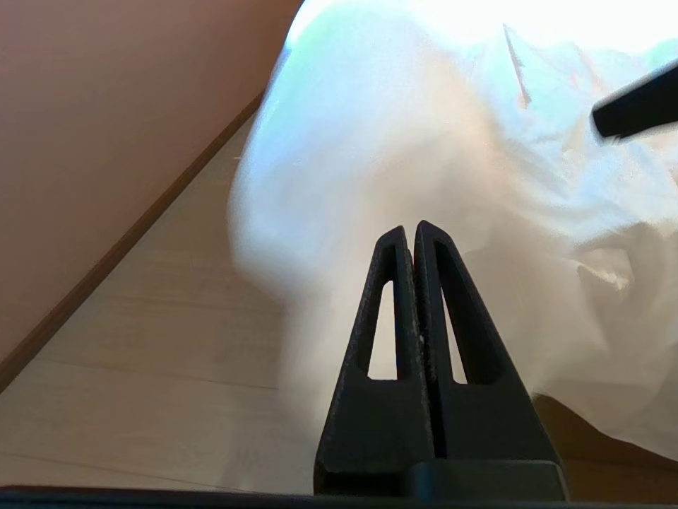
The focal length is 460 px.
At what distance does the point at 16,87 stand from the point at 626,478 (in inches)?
48.77

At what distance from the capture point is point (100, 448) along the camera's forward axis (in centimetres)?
78.8

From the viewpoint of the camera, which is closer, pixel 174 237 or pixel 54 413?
pixel 54 413

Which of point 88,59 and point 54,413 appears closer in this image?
point 54,413

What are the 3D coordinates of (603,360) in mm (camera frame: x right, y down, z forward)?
(214, 86, 352)

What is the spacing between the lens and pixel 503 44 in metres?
0.460

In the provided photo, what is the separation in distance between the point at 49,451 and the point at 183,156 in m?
0.891

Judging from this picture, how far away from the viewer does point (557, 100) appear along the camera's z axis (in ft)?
1.296

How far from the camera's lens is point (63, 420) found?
0.839 meters

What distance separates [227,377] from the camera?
88.2 centimetres

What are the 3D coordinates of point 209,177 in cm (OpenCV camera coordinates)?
(-39.7, -23.7, 146.4)

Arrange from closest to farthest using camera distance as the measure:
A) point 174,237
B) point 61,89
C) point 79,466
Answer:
point 79,466
point 61,89
point 174,237

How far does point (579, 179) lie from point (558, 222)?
4.4 cm

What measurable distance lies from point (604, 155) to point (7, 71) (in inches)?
39.12

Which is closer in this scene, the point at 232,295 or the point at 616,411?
the point at 616,411

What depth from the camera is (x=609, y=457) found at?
659mm

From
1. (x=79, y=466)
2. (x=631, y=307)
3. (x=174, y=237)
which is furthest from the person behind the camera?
(x=174, y=237)

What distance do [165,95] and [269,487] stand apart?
42.15 inches

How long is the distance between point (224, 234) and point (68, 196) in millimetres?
355

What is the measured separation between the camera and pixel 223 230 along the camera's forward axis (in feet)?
4.077

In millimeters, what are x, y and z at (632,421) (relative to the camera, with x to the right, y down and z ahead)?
(268, 152, 394)

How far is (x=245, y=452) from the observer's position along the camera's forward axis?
0.760 m

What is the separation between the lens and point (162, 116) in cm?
131.4
